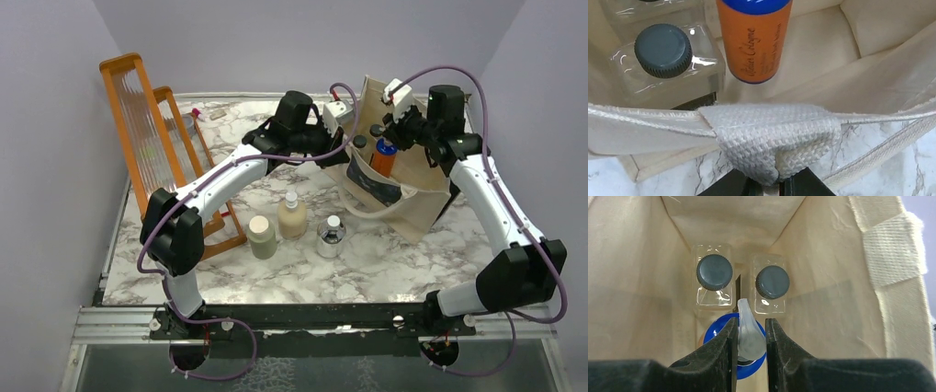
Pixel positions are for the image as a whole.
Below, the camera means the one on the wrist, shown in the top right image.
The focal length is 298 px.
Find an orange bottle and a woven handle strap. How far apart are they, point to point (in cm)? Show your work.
Orange bottle: at (754, 14), depth ≈ 19.1 cm
Woven handle strap: at (773, 138), depth ≈ 8.6 cm
Offset across the image ≈ 7.4 cm
Depth offset = 19.1 - 8.6 = 10.5 cm
Straight-line distance = √(offset across the image² + depth offset²) = √(7.4² + 10.5²) = 12.8 cm
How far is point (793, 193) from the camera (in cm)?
8.5
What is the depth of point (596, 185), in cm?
32.2
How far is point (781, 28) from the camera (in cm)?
21.9
